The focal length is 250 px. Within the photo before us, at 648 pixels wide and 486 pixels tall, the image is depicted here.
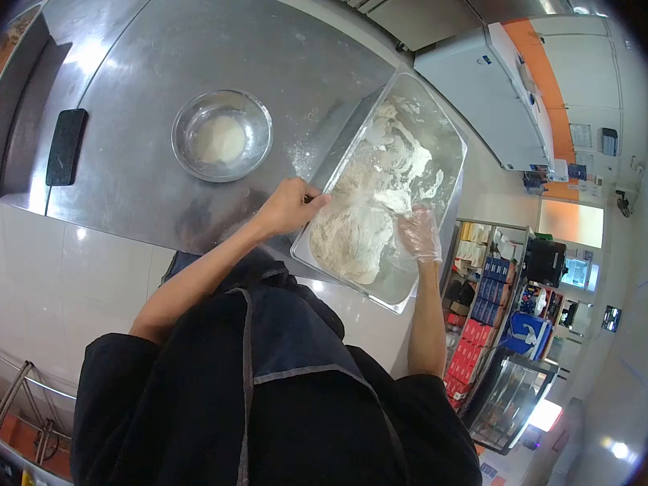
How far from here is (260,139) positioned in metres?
0.455

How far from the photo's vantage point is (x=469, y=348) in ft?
5.445

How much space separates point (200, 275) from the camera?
1.009ft

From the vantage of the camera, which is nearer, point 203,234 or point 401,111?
point 203,234

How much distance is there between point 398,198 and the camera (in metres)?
0.443

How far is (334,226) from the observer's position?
57.5 centimetres

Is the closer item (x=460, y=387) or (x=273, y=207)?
(x=273, y=207)

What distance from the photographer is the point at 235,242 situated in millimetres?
332

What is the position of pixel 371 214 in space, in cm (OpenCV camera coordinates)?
(12.5, -7.4, 64.4)

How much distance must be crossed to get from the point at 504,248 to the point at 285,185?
2.265 meters

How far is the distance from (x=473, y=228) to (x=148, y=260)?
2.383 metres

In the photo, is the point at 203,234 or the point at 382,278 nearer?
the point at 203,234

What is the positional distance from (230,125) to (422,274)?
1.532 ft

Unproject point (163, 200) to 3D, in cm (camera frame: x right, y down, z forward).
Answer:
(-30.5, -8.6, 39.7)

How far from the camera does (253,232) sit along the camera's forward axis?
33.8 cm

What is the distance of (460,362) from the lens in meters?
1.698

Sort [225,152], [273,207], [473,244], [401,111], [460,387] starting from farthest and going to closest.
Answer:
[473,244] → [460,387] → [401,111] → [225,152] → [273,207]

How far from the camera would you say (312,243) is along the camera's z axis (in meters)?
0.522

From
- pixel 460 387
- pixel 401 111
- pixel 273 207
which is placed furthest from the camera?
pixel 460 387

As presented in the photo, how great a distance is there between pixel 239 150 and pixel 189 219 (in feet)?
0.555

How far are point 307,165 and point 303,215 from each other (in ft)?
0.743

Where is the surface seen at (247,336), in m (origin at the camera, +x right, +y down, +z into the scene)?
(-0.080, 0.099, 0.243)

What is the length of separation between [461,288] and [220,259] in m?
2.418
